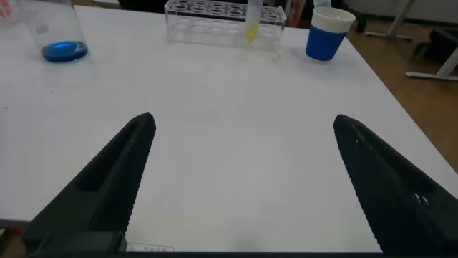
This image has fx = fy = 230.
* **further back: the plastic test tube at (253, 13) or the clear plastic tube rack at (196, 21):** clear plastic tube rack
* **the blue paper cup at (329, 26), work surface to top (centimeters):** 9.2
